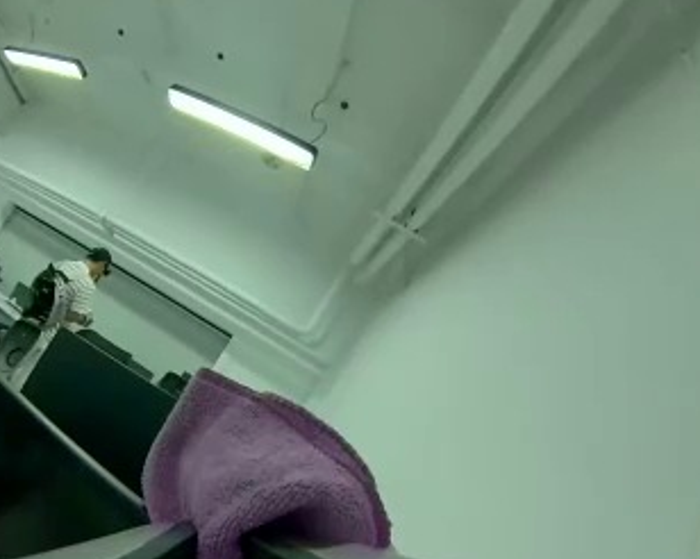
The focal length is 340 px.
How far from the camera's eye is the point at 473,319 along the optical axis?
1.582 m

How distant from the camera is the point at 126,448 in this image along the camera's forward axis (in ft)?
1.437

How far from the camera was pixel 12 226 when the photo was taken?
3107mm

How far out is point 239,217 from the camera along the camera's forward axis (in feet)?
12.008

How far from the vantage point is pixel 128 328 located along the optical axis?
124.51 inches

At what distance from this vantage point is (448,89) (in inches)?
86.27

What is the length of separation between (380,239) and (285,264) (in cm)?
113.7

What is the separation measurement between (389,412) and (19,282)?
160.08 inches

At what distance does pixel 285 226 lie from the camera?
3758mm

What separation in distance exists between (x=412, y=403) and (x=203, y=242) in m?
2.808

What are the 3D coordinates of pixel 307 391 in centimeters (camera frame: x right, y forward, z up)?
(-39.0, 340.8, -113.7)

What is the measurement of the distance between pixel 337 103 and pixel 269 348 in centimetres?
231.7

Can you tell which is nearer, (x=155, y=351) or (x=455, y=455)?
(x=455, y=455)

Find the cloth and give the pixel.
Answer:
(257, 485)

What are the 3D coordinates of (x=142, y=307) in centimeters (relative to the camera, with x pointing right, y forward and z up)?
(-222.7, 328.4, -23.9)

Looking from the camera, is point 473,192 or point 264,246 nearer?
point 473,192

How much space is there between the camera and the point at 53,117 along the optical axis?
3521mm

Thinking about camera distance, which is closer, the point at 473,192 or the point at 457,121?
the point at 457,121
